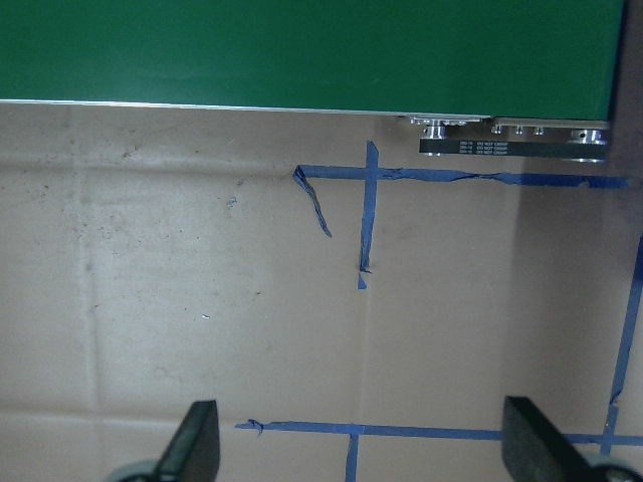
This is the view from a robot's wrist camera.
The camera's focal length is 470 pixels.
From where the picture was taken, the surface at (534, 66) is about 307 mm away.
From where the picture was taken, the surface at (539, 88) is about 309 mm away.
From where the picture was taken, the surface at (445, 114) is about 313 mm away.
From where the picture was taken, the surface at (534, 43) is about 305 mm away.
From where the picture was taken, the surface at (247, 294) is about 419 mm away.
